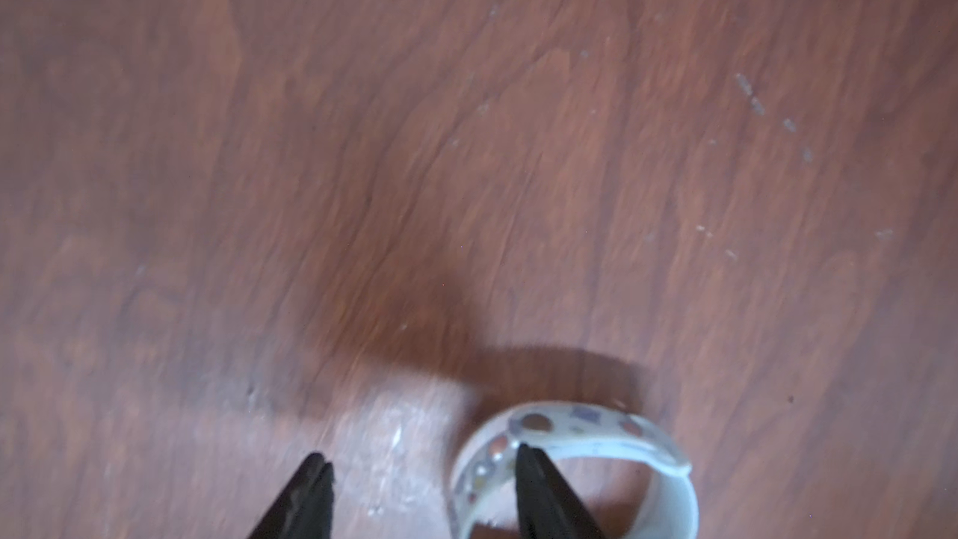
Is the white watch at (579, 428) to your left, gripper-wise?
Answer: Nope.
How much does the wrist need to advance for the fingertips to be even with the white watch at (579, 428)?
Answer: ~1.0cm.
